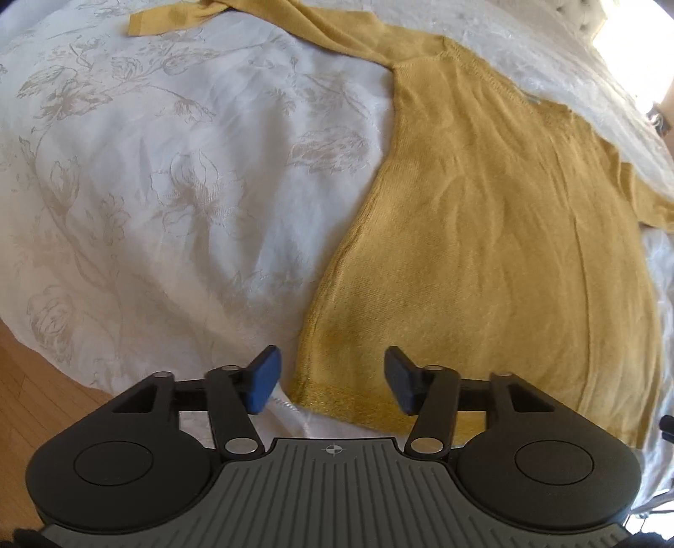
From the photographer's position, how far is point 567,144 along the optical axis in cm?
29.3

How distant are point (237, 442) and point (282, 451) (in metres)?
0.01

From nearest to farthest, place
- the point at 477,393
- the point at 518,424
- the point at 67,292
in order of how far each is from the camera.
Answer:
the point at 518,424
the point at 477,393
the point at 67,292

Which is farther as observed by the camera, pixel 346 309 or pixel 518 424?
pixel 346 309

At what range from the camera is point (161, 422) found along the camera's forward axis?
6.4cm

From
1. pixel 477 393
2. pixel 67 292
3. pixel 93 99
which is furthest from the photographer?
pixel 93 99

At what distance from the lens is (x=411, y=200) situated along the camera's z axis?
19.4 cm

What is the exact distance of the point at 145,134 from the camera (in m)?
0.17

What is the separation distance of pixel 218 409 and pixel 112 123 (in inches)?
8.69

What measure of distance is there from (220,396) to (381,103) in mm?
256

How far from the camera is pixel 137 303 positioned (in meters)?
0.15

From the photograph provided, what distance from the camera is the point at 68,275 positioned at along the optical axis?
0.481ft

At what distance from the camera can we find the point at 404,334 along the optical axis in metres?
0.17

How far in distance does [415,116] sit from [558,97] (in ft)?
1.27

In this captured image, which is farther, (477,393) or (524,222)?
(524,222)

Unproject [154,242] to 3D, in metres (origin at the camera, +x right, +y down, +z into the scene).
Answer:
(-0.101, -0.022, 0.156)

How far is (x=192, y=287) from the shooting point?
157 mm

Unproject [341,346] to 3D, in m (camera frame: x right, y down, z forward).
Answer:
(0.004, 0.034, 0.160)

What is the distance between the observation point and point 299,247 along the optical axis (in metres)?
0.17

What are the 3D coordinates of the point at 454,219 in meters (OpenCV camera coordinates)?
(0.081, -0.041, 0.196)

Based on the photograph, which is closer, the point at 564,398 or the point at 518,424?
the point at 518,424

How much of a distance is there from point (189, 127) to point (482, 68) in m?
0.39

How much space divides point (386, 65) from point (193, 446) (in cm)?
34.4
